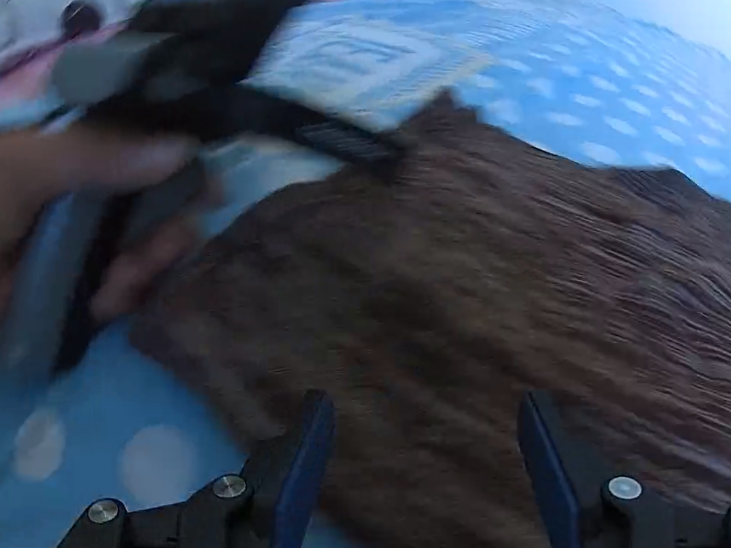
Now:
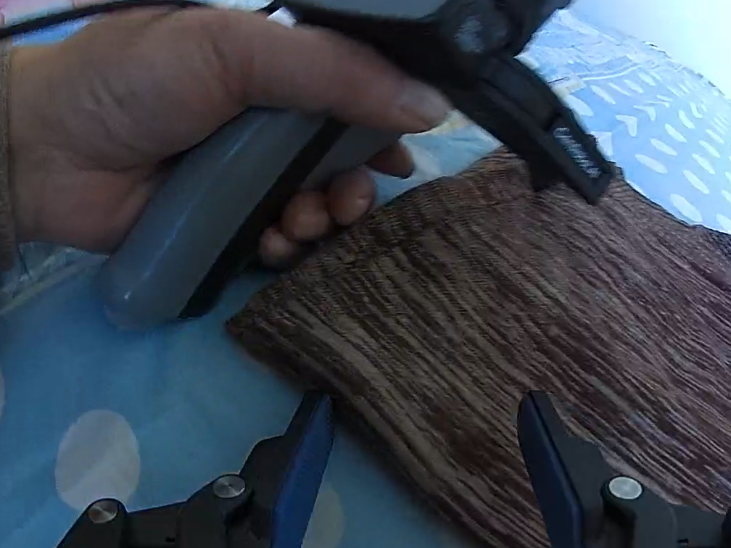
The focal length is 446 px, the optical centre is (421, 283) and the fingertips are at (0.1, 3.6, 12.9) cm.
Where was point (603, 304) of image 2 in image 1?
[456, 262]
